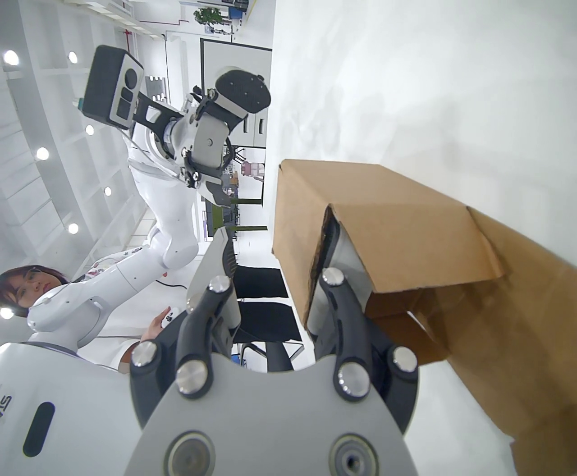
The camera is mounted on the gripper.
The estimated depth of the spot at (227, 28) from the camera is 397.5 cm.
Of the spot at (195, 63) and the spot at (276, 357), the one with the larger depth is the spot at (195, 63).
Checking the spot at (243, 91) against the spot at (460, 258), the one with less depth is the spot at (460, 258).
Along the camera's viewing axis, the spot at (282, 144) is 43.3 cm out.
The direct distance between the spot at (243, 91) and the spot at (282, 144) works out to 23.2 cm.
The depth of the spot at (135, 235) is 581.1 cm.
